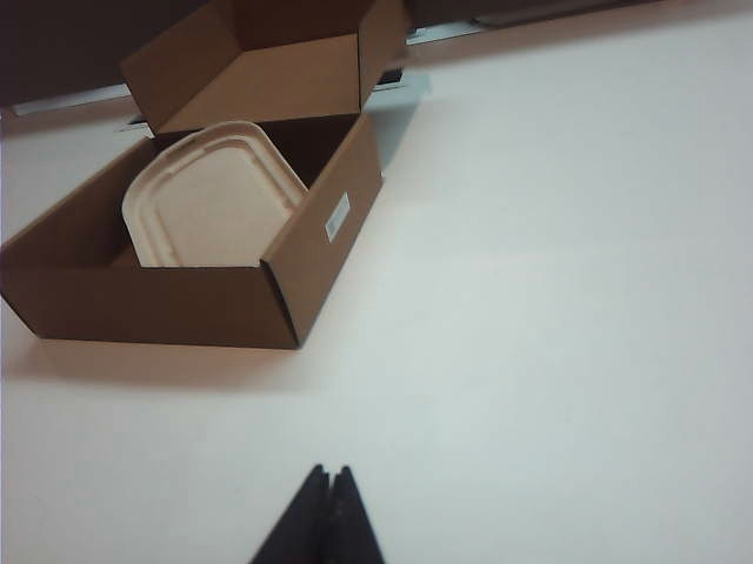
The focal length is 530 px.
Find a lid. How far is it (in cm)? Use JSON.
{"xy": [213, 200], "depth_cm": 39.6}
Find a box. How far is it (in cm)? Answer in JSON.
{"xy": [74, 281], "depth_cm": 31.5}
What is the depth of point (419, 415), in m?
0.252
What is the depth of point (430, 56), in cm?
66.8
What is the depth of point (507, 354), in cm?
27.0
